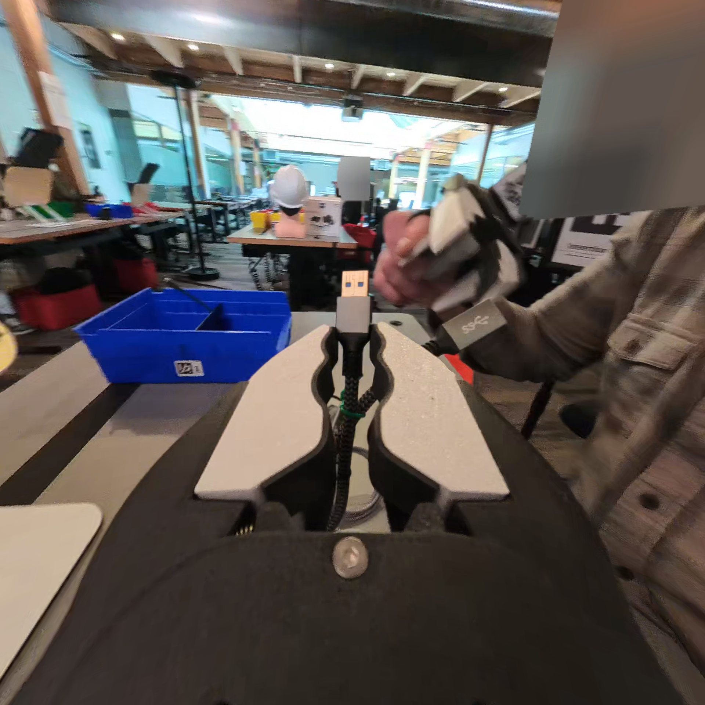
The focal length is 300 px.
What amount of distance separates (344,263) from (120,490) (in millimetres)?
2444

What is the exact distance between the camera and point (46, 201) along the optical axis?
79.92 inches

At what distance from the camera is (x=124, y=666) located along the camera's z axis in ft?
0.127

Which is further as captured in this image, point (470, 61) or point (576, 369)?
point (470, 61)

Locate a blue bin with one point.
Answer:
(183, 335)

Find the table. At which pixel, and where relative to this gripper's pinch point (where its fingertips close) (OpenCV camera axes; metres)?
[46, 400], offset (-0.456, 0.082, 0.297)

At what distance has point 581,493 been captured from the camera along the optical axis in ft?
1.058

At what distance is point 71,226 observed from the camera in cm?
200.6

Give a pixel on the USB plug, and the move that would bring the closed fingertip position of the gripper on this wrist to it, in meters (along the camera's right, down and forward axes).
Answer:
[353,301], offset (0.000, -0.011, -0.014)

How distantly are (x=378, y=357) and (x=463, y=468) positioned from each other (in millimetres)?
48

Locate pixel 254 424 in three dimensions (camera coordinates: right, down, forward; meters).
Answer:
(-0.026, 0.019, 0.078)

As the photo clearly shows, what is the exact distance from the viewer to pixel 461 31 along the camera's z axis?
3.255 meters

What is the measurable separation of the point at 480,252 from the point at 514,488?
0.200 m

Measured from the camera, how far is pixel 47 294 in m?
2.162

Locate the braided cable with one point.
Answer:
[345,438]

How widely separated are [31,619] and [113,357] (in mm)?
330

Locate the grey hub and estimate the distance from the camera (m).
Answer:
(473,324), 0.170 m

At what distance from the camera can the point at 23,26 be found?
2771 millimetres

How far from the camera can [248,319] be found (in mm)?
650

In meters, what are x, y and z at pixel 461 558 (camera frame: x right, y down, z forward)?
(0.018, 0.034, 0.049)

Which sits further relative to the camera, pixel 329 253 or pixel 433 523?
pixel 329 253

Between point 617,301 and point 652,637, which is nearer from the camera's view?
point 652,637
